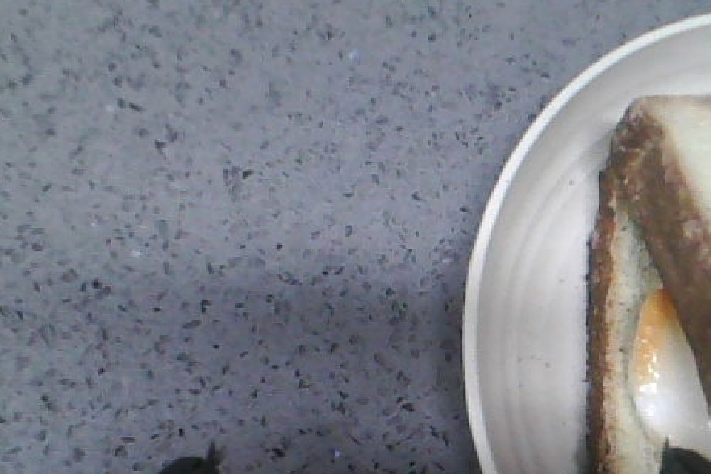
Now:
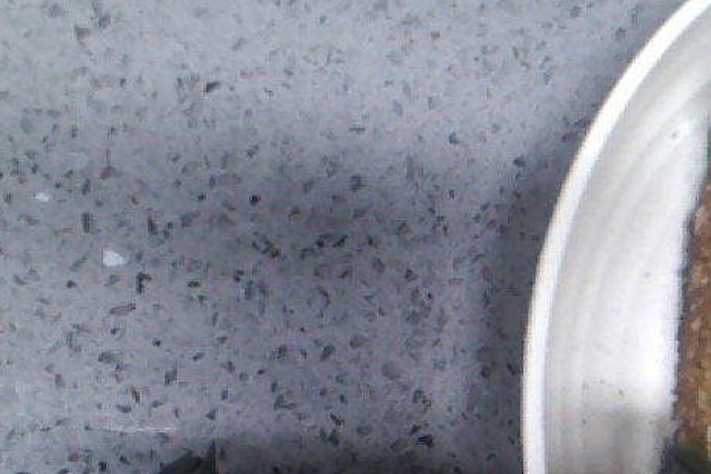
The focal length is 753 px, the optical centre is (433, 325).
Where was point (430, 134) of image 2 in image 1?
[399, 195]
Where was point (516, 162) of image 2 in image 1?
[462, 209]
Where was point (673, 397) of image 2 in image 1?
[586, 366]
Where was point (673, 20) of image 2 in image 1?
[550, 105]
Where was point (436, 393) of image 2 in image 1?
[413, 371]
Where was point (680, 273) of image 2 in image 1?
[585, 277]
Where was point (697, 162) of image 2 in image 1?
[591, 200]
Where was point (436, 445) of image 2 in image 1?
[415, 408]
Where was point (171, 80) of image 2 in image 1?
[223, 173]
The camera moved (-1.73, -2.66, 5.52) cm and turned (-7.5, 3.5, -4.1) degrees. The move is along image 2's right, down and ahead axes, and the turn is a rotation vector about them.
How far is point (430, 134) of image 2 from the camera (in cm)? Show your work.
Match in image 1: (399, 195)
Lens distortion: small
Without the rotation = (399, 195) rotated by (7.5, -3.5, 4.1) degrees = (364, 86)
Parallax in x = 364 - 430 = -66 px
Pixels from centre = 364 - 433 = -69 px
Depth = (focal length · move right - pixels from centre · move ahead) / parallax = (753 · (-1.73) - (-69) · 5.52) / (-66) = (-1302.69 - (-380.88)) / (-66) = -921.81 / (-66) = 14.0 cm
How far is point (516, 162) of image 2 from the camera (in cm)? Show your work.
Match in image 1: (462, 209)
Lens distortion: small
Without the rotation = (462, 209) rotated by (7.5, -3.5, 4.1) degrees = (428, 106)
Parallax in x = 428 - 516 = -88 px
Pixels from centre = 428 - 433 = -5 px
Depth = (focal length · move right - pixels from centre · move ahead) / parallax = (753 · (-1.73) - (-5) · 5.52) / (-88) = (-1302.69 - (-27.6)) / (-88) = -1275.09 / (-88) = 14.5 cm
